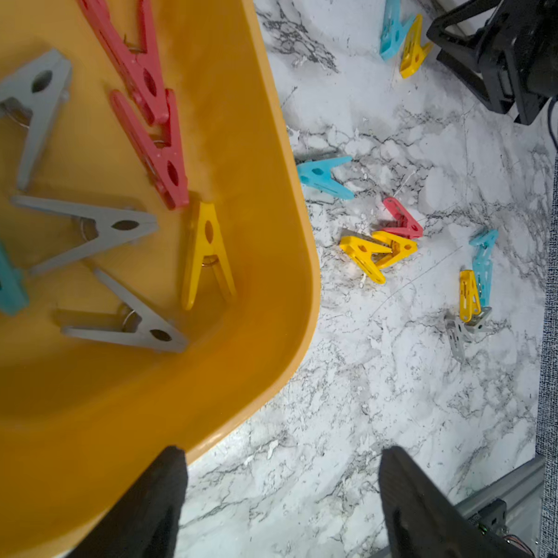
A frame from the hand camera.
If a robot that mixes up left and right were told to grab the one on the left in this view, which of the yellow clothespin @ (207,242) or the red clothespin @ (408,229) would it grab?
the red clothespin
If a tool must reach the yellow clothespin @ (207,242) from the side facing the red clothespin @ (408,229), is that left or right, from the camera's view?
right
Suppose a depth sensor's output is colored so far things are bright and near things are dark. Which of the red clothespin @ (408,229) or the yellow clothespin @ (207,242) shows up brighter?
the red clothespin
If a torch held at the camera lights two identical objects, which ends up lit more strongly, the red clothespin @ (408,229) or the yellow clothespin @ (207,242)?
the yellow clothespin
